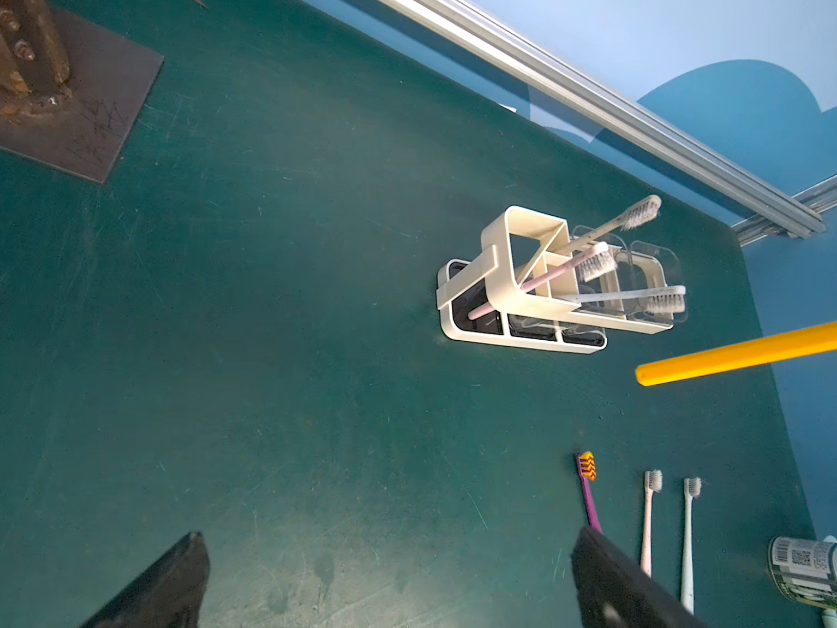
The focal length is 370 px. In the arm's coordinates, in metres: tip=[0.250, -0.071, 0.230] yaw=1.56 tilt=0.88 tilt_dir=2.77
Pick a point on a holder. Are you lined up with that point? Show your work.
Holder: at (496, 246)
Spot straight below the gripper: (280, 491)
Gap right in the image ≈ 0.145 m
Gap up in the image ≈ 0.177 m
Image right, in the arm's axes = (cos(yaw), sin(yaw)) = (cos(1.56), sin(1.56)) = (0.011, 1.000)
Image up, in the arm's axes = (-sin(yaw), cos(yaw)) = (-1.000, 0.011)
Move = gap right × image right + gap up × image up = 0.145 × (0.011, 1.000) + 0.177 × (-1.000, 0.011) = (-0.175, 0.147) m
Target = tip + move = (0.250, -0.071) + (-0.175, 0.147) = (0.075, 0.076) m
Length of the move = √((-0.175)² + 0.147²) = 0.229 m
Lined up (within 0.02 m)? 0.229 ≥ 0.02, so no
